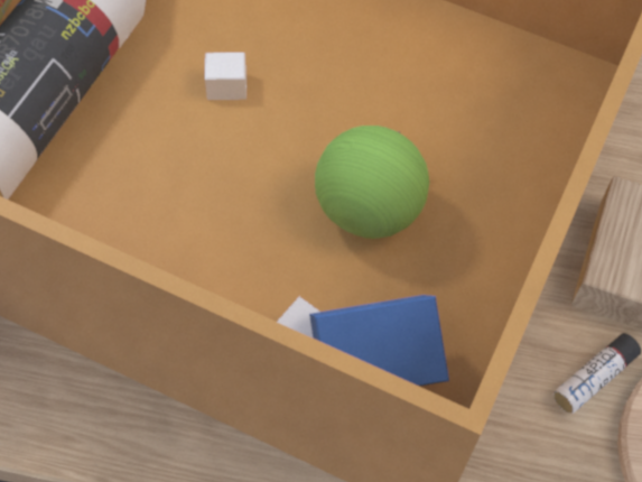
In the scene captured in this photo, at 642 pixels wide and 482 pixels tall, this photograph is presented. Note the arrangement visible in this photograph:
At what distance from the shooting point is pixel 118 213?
29.99 inches

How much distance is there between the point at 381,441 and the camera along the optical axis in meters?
0.585

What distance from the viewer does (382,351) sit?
0.642m

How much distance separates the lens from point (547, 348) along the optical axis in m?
0.724

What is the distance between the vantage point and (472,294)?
0.738 m

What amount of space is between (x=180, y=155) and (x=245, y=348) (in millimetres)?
261

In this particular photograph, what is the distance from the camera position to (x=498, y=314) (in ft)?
2.398

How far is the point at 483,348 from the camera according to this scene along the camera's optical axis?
719 mm

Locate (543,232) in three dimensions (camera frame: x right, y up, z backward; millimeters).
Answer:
(158, 6, -763)

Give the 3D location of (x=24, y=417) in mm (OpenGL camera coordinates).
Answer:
(-190, -113, -691)

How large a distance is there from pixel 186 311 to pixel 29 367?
0.650 ft

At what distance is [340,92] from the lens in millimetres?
818

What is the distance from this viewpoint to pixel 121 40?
79.7 cm

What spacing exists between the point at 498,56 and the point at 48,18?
0.340 meters

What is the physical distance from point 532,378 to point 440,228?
0.408 ft

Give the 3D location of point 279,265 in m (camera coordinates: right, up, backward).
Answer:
(-0.029, -0.017, -0.745)
